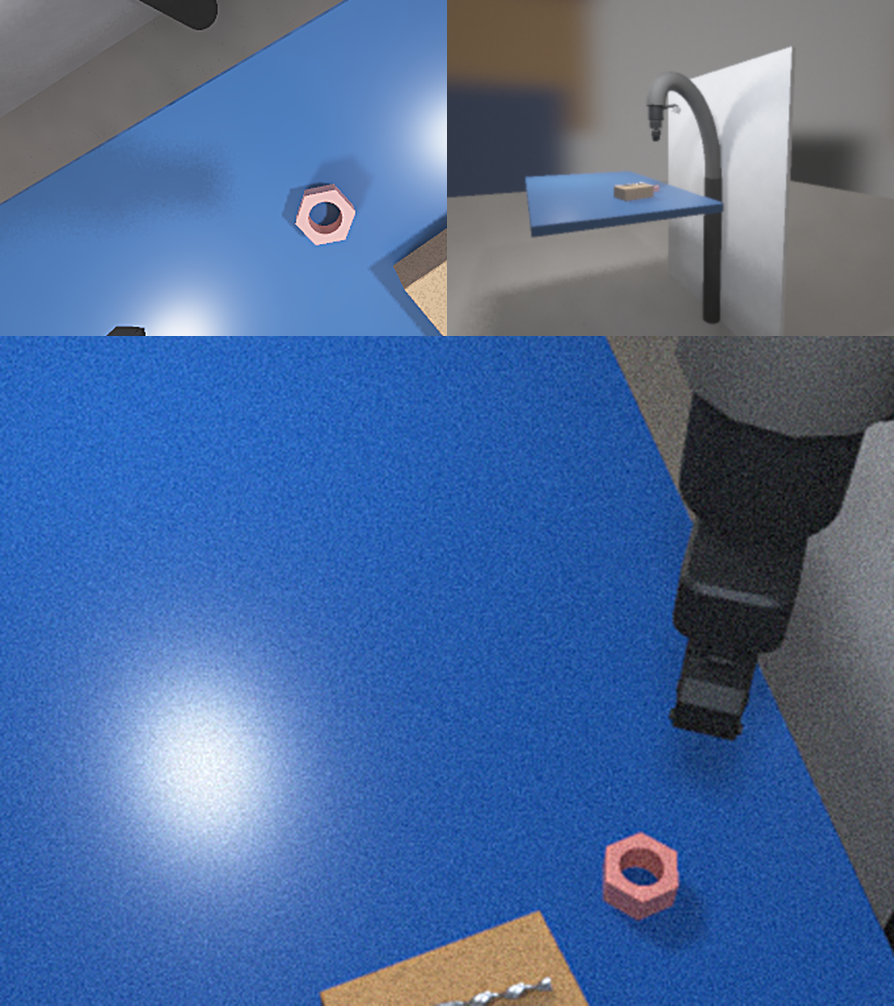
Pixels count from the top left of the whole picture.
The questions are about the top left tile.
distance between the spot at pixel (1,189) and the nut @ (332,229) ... 44.1 in
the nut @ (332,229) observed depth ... 11.9 in
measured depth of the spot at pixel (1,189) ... 47.4 in
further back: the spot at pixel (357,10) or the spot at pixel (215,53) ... The spot at pixel (215,53)
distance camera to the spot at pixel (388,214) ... 11.9 in
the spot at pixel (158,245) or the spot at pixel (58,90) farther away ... The spot at pixel (58,90)
